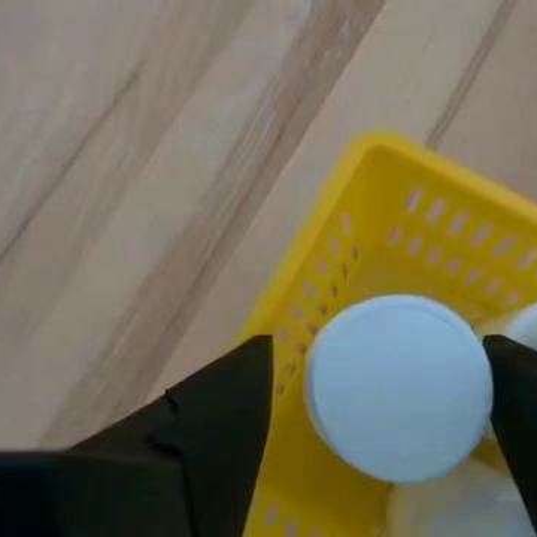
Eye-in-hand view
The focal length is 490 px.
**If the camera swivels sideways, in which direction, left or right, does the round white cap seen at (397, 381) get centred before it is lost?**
right

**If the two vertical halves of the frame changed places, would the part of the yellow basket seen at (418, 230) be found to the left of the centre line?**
yes

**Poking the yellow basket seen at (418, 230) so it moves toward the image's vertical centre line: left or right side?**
right

